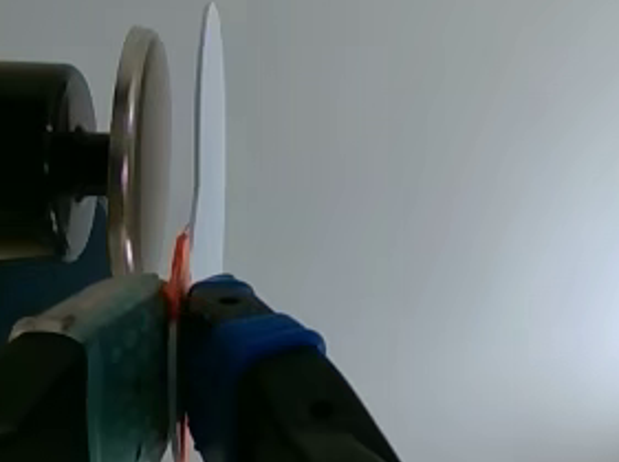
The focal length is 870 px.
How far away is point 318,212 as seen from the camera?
151.5 centimetres

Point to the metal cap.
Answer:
(139, 150)

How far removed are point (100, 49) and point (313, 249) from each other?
0.601m

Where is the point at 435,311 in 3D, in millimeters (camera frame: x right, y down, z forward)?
(259, 169, 1804)

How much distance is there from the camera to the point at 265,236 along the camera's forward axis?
1.576 m

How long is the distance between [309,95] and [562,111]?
15.07 inches

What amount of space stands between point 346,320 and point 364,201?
1.374ft

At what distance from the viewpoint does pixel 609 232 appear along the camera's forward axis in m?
1.585

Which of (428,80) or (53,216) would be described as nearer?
(53,216)

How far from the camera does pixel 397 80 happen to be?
1.260 meters

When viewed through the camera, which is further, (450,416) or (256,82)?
(450,416)

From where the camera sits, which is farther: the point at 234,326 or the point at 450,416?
the point at 450,416

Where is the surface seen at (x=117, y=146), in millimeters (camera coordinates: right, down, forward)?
(-33, -14, 147)

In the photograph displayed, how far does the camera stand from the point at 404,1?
114.1 cm

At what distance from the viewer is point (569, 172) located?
4.748 ft

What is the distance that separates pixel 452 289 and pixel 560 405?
0.652 metres

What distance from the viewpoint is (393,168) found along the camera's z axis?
56.18 inches

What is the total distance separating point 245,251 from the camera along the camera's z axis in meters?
1.617
